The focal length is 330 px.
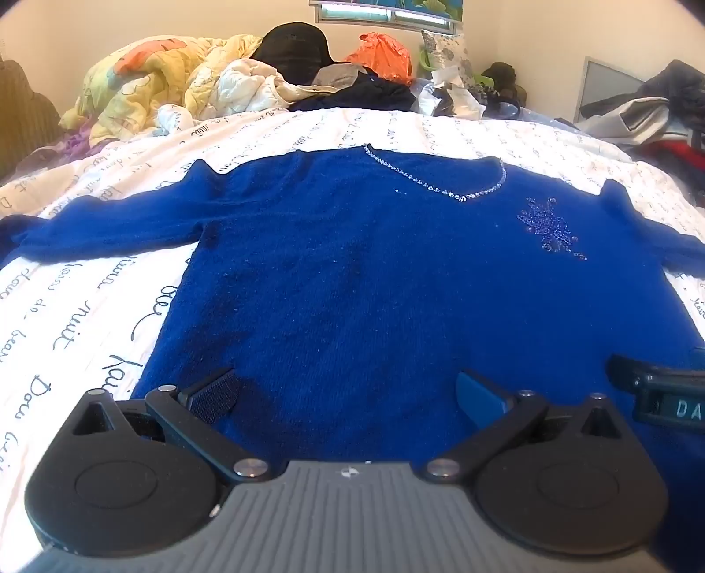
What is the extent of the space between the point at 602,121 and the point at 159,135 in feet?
6.17

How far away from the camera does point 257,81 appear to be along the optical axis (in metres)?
0.61

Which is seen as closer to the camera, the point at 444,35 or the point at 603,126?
the point at 603,126

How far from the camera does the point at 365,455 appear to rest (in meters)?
0.12

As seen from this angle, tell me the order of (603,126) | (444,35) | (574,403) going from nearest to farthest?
1. (574,403)
2. (603,126)
3. (444,35)

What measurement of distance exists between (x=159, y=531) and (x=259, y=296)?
0.493ft

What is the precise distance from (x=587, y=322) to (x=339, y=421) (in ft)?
0.54

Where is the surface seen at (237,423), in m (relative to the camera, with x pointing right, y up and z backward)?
(-0.046, -0.054, -0.125)

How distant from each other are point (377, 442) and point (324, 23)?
2.35 metres

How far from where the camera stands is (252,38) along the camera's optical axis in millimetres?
724

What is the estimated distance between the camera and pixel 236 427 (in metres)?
0.12

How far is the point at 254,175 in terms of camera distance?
0.986 ft

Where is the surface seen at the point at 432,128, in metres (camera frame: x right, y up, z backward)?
(0.147, 0.288, -0.502)

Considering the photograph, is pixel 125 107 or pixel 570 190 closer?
pixel 570 190

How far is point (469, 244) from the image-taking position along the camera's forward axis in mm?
225

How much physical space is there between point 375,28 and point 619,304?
2396 mm

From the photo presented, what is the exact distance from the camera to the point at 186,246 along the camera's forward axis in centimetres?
22.4

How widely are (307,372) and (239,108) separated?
72.1 cm

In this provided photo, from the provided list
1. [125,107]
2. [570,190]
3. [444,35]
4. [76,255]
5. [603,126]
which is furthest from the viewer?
[444,35]

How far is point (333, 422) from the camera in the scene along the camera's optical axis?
12.7 centimetres

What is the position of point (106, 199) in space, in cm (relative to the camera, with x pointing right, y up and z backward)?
(-28.4, 11.3, -29.6)

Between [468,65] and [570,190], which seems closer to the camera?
[570,190]

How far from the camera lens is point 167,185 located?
1.059 feet
